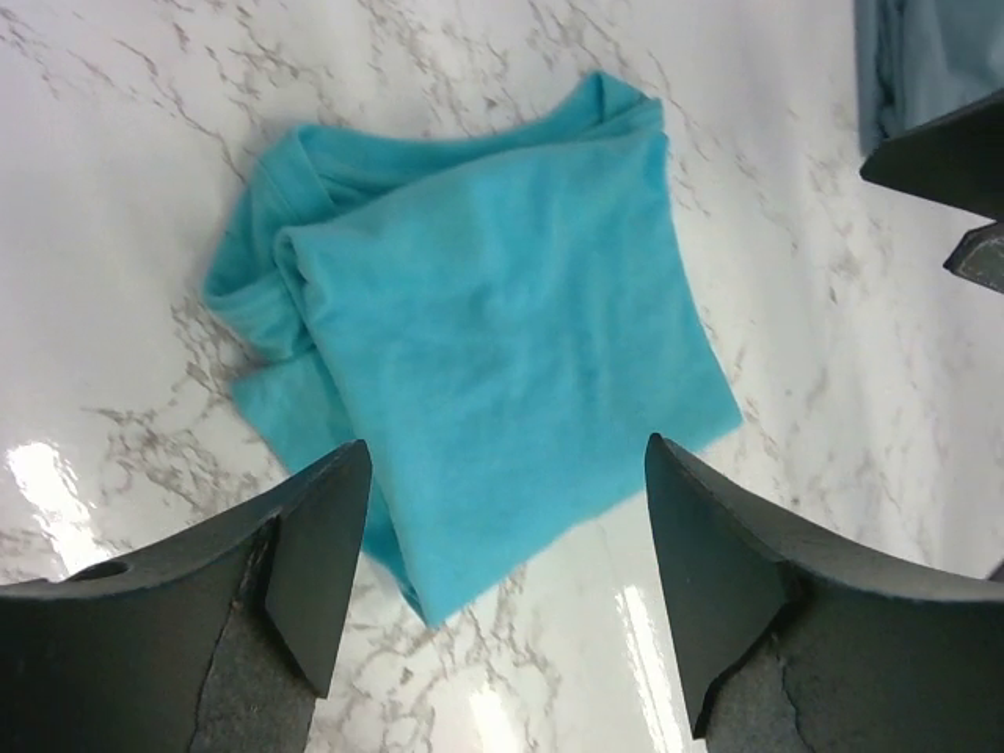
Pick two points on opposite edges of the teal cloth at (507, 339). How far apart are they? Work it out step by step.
Actual span ≈ 21.7 cm
Edges: (239, 407), (690, 294)
Span in the image = √((690 - 239)² + (407 - 294)²) = 465 px
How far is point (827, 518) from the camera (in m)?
0.461
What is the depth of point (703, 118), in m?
0.357
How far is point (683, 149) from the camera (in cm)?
35.1
